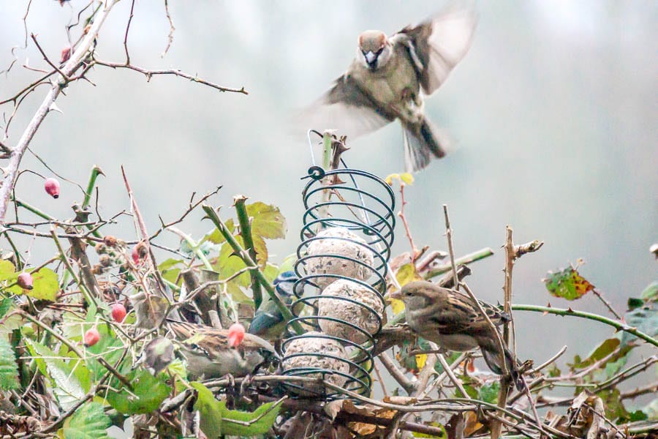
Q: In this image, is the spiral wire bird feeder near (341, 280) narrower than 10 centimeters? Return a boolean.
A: True
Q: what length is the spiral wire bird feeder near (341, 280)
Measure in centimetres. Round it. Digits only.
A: 18
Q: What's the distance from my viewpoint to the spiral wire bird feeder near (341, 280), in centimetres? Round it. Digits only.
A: 84
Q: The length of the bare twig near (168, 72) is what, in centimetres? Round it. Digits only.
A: 12
